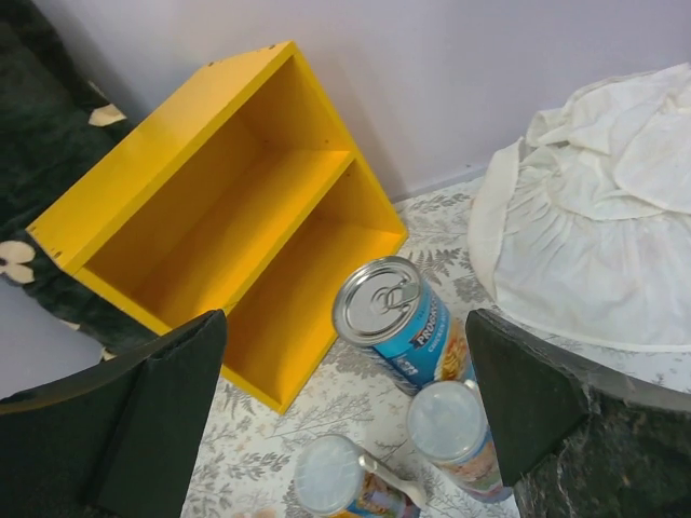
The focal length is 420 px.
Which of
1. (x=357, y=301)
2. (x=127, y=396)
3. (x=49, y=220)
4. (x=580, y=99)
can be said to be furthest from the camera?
(x=580, y=99)

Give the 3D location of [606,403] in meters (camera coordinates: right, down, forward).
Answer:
(0.043, 0.023, 0.070)

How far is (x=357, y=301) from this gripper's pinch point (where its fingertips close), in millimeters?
209

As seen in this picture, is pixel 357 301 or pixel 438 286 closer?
pixel 357 301

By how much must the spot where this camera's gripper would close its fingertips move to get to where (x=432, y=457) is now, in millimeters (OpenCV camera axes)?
(65, 132, 178)

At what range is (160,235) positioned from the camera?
63.9 cm

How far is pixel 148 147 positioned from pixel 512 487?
514 mm

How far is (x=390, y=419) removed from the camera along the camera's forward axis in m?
0.52

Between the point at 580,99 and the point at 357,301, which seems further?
the point at 580,99

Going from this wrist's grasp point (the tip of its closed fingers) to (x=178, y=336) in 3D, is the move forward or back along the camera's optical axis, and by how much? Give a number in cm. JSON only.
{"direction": "back", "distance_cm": 3.5}

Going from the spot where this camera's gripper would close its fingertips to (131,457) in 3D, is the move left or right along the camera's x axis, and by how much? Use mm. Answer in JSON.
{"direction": "left", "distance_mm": 44}

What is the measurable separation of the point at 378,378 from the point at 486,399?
0.44m

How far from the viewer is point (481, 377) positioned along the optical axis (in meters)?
0.14

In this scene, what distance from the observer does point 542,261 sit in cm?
54.0

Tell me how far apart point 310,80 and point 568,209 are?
1.221 feet

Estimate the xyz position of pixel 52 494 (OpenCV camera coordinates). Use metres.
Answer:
(-0.046, 0.036, 0.065)

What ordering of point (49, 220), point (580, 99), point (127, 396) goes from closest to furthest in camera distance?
point (127, 396) → point (49, 220) → point (580, 99)

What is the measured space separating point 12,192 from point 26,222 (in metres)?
0.04

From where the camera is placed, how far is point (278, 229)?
547mm

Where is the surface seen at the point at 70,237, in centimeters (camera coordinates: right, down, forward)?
(-27.9, -2.6, 41.9)

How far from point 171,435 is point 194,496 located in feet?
1.92

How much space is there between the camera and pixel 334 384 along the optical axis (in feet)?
1.93

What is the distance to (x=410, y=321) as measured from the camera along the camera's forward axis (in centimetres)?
31.8

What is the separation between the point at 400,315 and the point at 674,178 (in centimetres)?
40.9

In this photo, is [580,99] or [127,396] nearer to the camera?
[127,396]

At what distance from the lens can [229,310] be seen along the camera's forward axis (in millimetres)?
506

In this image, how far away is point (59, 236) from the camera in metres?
0.44
